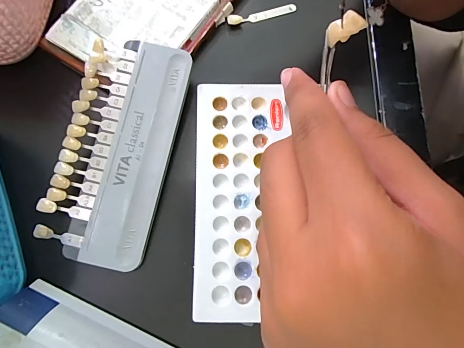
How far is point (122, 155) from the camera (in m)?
0.193
